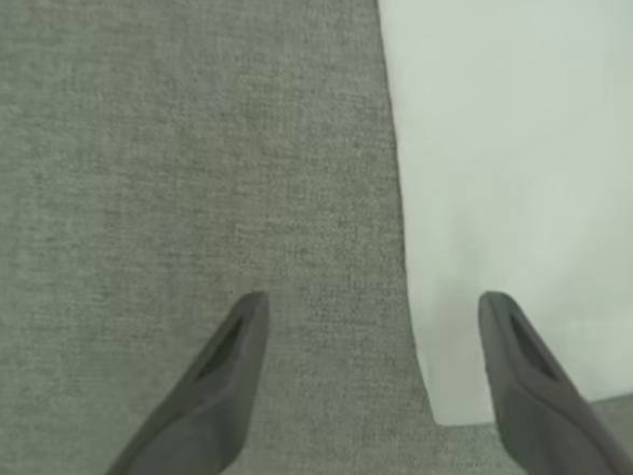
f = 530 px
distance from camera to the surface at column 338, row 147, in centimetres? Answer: The surface at column 338, row 147 appears at a camera distance of 11.2 cm.
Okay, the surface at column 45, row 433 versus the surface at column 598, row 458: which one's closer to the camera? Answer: Of the surface at column 45, row 433 and the surface at column 598, row 458, nearest the camera position is the surface at column 598, row 458.
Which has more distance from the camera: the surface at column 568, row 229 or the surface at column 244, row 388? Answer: Comparing the surface at column 244, row 388 with the surface at column 568, row 229, the object at greater depth is the surface at column 568, row 229.
